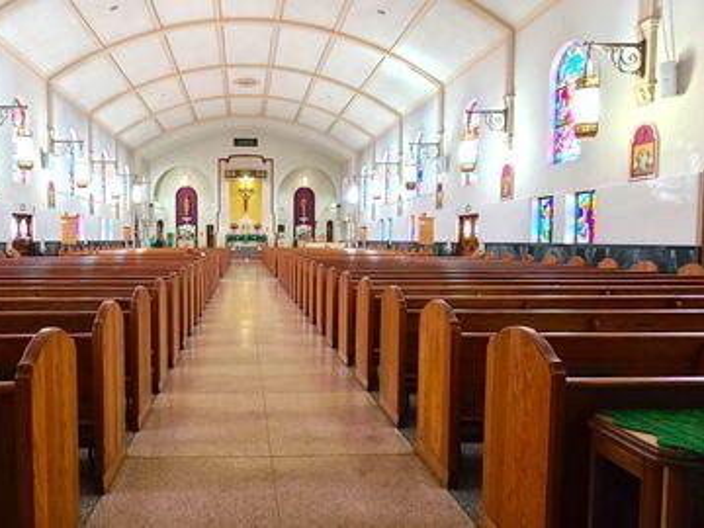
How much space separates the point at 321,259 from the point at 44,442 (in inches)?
274

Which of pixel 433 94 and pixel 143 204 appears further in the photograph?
pixel 143 204

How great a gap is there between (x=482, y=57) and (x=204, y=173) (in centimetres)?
1680

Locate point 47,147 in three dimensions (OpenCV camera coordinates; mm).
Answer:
(-7196, -2768, 13789)

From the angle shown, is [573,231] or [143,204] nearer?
[573,231]

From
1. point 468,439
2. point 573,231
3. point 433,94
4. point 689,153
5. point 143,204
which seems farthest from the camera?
point 143,204

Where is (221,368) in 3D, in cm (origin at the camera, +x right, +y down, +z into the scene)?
(-102, 82, 476)

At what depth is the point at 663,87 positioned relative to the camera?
7784 mm

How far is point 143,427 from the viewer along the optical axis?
3262mm

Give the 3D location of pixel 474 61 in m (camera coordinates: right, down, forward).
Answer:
(2.49, -4.23, 13.46)

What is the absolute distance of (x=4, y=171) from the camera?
11579 millimetres

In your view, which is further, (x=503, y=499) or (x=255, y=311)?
(x=255, y=311)

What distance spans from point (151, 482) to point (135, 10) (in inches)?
460

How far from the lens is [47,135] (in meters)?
13.8

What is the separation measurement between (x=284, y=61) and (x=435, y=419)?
1527 centimetres

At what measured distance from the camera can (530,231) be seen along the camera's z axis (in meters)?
11.3

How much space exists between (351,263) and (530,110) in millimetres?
5556

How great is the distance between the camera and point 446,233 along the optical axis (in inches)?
599

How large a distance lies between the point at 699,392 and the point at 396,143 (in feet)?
61.3

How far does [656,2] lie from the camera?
794cm

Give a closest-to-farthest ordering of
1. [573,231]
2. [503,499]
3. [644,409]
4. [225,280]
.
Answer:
1. [644,409]
2. [503,499]
3. [573,231]
4. [225,280]

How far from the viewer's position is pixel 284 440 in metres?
3.15

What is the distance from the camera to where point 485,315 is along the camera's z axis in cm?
318
